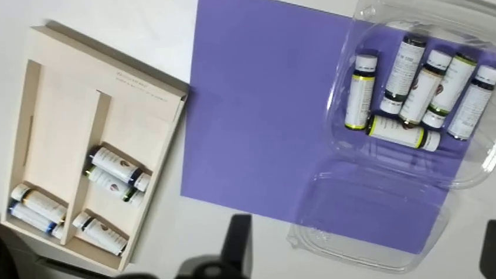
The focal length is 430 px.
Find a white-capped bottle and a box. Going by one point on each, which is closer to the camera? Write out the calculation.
White-capped bottle: at (481, 88), depth ≈ 44.0 cm
Box: at (97, 100), depth ≈ 50.6 cm
Depths: 44.0 < 50.6
Closer to the camera: white-capped bottle
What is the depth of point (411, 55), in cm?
43.1
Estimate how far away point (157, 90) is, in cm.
48.4
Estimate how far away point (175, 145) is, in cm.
53.9
